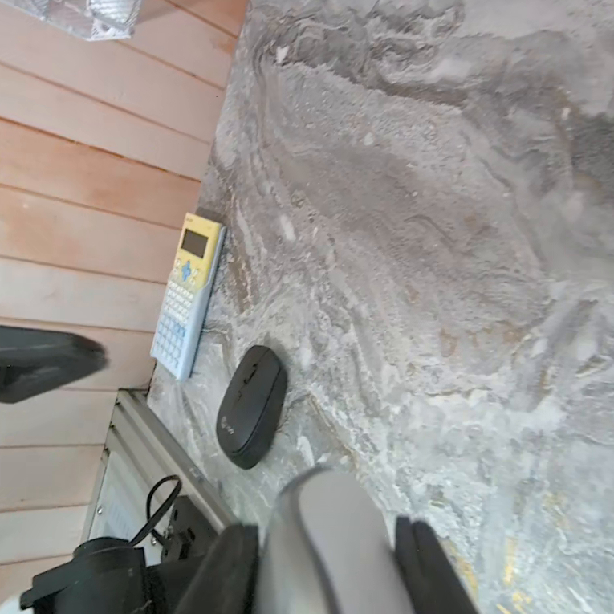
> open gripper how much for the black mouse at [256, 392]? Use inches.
approx. 2.0 in
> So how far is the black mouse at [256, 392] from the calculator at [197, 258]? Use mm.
approx. 187 mm
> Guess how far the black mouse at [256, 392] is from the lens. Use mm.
approx. 448 mm
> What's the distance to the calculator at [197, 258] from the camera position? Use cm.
approx. 58.2 cm
